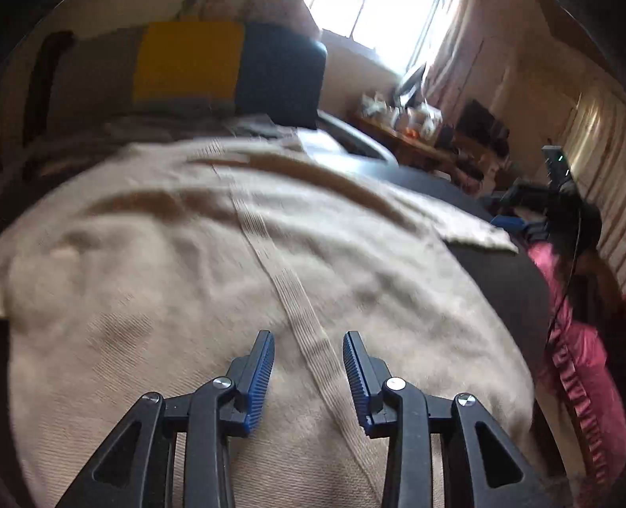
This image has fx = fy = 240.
From where the camera sits, does the spot at 431,290 lie nearer than the spot at 293,427? Reply YES or NO. NO
I'd like to know the distance between the spot at 431,290 and the spot at 308,83. A rough figure will do. 101 cm
How much extra depth does the spot at 281,81 have over the spot at 192,265? A rough figure will do. 64 cm
How much larger is the depth of the spot at 475,146 than that of the spot at 156,363? A rough figure will do. 162 cm
What is the true 3D distance from the spot at 293,427 to the spot at 192,265? A rough figure will do. 12 cm
What is the distance between the camera and the spot at 308,83? A rough figure will do. 86 cm
Distance between the spot at 281,81 and the spot at 156,363 please
A rough figure will do. 103 cm
